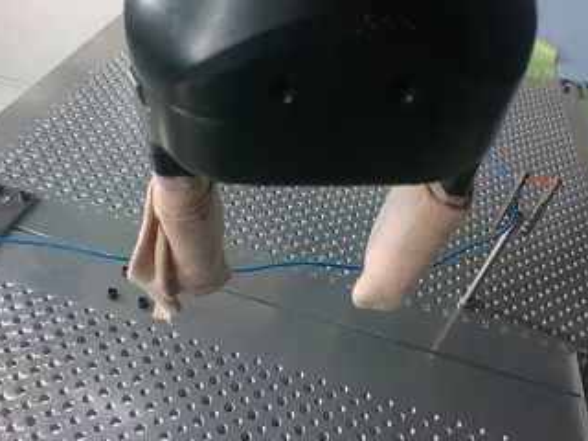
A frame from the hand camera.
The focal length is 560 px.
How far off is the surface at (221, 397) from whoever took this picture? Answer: 458 mm or so.
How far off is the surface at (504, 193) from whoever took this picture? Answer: 758 mm or so.
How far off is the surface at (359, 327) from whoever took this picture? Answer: 541 mm or so.
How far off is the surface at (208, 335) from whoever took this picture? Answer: 502 mm or so.
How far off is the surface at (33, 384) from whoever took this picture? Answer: 435 mm or so.
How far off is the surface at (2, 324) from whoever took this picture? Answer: 471 mm or so.
